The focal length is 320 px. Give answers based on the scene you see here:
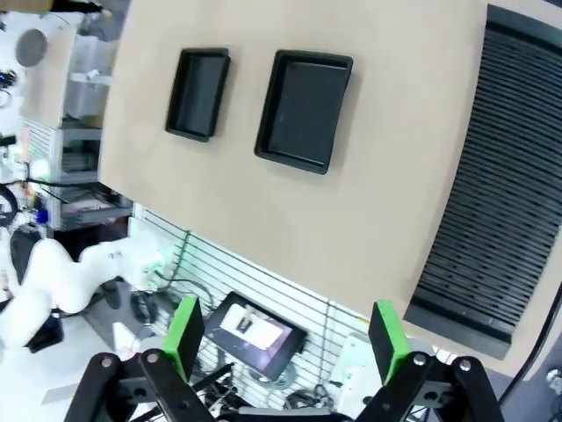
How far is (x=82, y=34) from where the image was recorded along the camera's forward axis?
2436mm

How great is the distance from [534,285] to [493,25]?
0.370 m

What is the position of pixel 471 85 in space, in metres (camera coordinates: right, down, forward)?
(0.278, -0.194, 0.367)

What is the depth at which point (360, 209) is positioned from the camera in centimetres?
48.8

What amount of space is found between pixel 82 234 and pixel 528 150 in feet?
9.763

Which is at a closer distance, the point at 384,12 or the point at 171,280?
the point at 384,12

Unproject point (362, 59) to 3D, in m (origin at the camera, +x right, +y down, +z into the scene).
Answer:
(0.130, -0.255, 0.444)

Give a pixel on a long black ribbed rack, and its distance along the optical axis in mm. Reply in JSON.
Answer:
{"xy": [496, 185], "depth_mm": 356}

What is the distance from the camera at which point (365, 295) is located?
1.652 ft

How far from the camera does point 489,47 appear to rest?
32.3 cm

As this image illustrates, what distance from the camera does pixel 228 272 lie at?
0.841 m

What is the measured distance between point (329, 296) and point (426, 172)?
0.267 meters

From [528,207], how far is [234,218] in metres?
0.517

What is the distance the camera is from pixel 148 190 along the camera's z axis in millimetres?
750

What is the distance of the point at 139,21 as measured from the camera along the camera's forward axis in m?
0.701

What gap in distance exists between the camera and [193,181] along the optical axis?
26.07 inches

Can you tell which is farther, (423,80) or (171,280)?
(171,280)

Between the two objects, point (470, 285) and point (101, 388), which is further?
point (470, 285)
